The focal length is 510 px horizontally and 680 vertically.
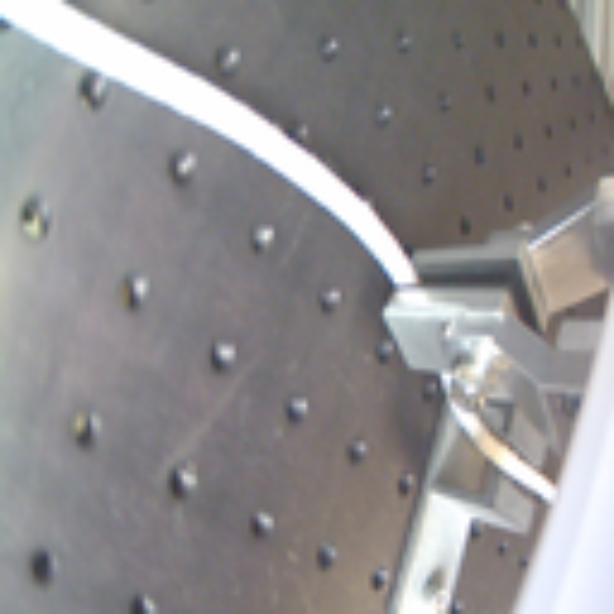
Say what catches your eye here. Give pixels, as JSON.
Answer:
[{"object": "cable", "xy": [251, 131]}]

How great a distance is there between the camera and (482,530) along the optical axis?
0.187 meters

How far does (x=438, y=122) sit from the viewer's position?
17.0 cm

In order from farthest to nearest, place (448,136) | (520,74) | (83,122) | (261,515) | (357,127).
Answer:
(520,74) > (448,136) > (357,127) > (261,515) > (83,122)

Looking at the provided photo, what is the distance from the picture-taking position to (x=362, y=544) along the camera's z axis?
14.7cm

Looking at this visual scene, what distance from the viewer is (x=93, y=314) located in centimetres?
10.0

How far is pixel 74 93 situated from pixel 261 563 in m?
0.095

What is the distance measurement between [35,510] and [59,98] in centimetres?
6.4

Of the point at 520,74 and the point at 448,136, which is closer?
the point at 448,136

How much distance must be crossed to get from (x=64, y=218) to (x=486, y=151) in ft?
0.511

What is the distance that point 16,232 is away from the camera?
91 mm

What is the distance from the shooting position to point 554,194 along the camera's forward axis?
0.743ft

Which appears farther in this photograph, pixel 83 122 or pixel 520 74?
pixel 520 74

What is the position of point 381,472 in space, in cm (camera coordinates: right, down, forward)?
(2.3, 3.7, 15.1)

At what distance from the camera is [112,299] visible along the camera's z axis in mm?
103

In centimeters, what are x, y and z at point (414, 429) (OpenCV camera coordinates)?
(3.6, 2.9, 16.1)

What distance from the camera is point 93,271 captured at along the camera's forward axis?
0.330ft

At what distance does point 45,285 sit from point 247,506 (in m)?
0.062
